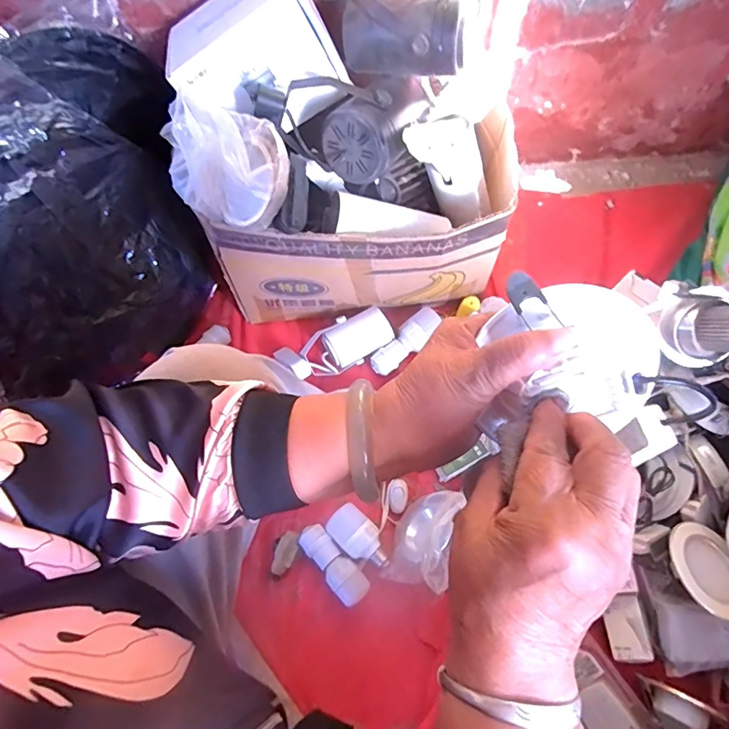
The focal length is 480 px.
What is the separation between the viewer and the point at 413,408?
0.865 ft

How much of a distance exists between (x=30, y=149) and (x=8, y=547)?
597 millimetres

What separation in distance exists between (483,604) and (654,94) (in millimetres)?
987

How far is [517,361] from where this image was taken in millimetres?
237

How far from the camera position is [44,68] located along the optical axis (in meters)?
0.603

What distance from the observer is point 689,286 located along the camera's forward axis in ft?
2.165

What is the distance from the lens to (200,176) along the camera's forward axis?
59.5cm

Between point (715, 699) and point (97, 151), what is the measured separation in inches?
43.70

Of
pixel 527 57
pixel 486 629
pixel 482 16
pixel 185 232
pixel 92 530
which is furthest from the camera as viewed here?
pixel 185 232

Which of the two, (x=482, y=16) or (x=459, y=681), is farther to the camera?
(x=482, y=16)

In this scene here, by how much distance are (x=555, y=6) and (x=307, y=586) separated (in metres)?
0.943

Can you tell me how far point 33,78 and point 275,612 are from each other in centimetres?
79.6

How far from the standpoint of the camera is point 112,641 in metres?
0.242

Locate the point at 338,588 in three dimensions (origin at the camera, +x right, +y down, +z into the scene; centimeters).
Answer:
(-3.9, 33.3, 71.1)

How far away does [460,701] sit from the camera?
21.9 cm

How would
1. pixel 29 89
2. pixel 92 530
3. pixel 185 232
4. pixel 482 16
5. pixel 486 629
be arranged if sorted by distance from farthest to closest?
pixel 185 232
pixel 482 16
pixel 29 89
pixel 92 530
pixel 486 629

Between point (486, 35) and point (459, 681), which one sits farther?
point (486, 35)

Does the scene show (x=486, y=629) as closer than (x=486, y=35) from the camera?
Yes

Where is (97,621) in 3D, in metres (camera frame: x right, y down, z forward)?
(-0.137, 0.131, 0.245)

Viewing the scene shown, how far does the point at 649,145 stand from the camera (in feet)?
3.156

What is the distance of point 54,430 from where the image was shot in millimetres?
269

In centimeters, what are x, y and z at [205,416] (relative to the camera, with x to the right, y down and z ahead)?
(-9.6, 3.1, 29.0)

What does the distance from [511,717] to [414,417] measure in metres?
0.140
